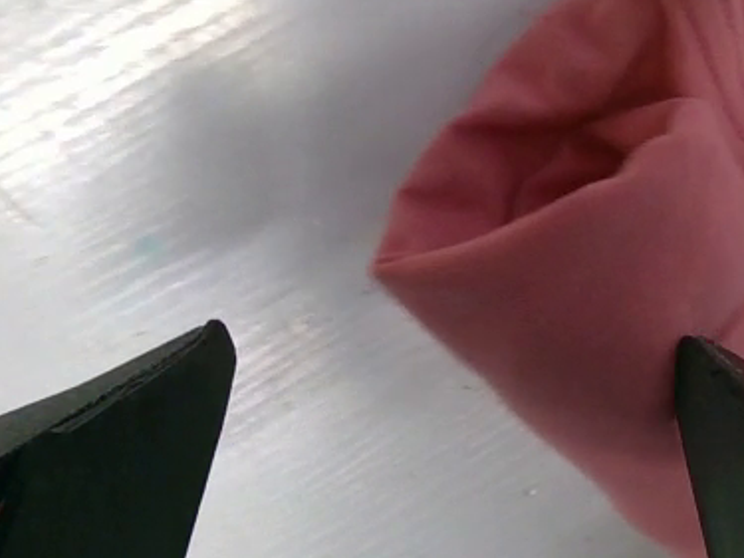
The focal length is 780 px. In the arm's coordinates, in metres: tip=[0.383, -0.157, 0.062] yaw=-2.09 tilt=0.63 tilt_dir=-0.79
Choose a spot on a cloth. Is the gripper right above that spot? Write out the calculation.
Cloth: at (618, 203)
Going straight down, the gripper lands at: (450, 349)
Gap right in the image: about 0.027 m
Gap up in the image: about 0.030 m
Image right, in the arm's axes = (cos(yaw), sin(yaw)) = (cos(-2.09), sin(-2.09)) = (-0.496, -0.868)
Image up, in the arm's axes = (-sin(yaw), cos(yaw)) = (0.868, -0.496)
Move = gap right * image right + gap up * image up = 0.027 * (-0.496, -0.868) + 0.030 * (0.868, -0.496) = (0.013, -0.038) m
Goal = tip + move = (0.383, -0.157) + (0.013, -0.038) = (0.396, -0.195) m
Distance to move = sqrt(0.013^2 + (-0.038)^2) = 0.040 m
Lined up (within 0.02 m)? 0.040 >= 0.02, so no
